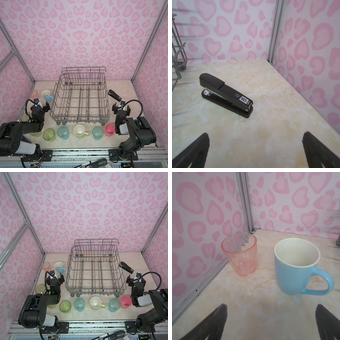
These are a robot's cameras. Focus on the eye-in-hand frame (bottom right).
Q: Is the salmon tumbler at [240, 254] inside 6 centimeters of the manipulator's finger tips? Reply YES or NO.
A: NO
